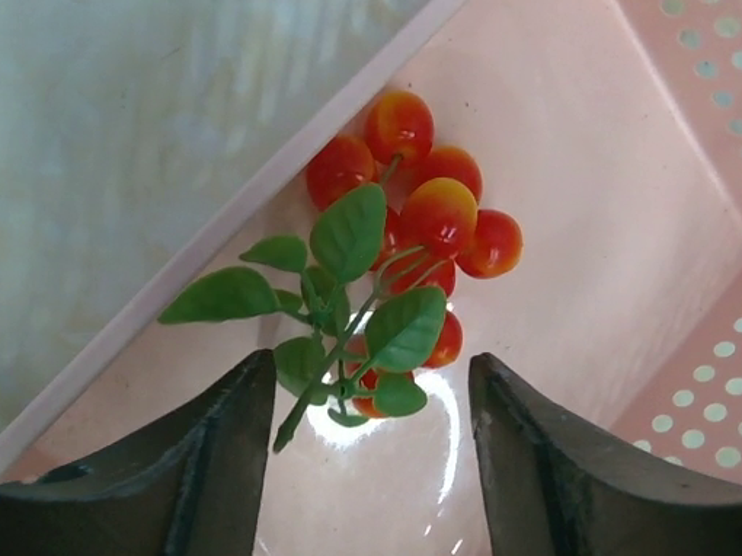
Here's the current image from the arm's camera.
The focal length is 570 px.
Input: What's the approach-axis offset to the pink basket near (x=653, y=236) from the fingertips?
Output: Around 0.102 m
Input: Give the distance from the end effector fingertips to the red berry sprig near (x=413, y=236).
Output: Around 0.048 m
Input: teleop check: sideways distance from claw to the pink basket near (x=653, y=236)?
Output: Right by 0.125 m
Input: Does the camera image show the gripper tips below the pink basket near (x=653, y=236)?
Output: Yes
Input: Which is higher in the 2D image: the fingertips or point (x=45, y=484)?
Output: The fingertips
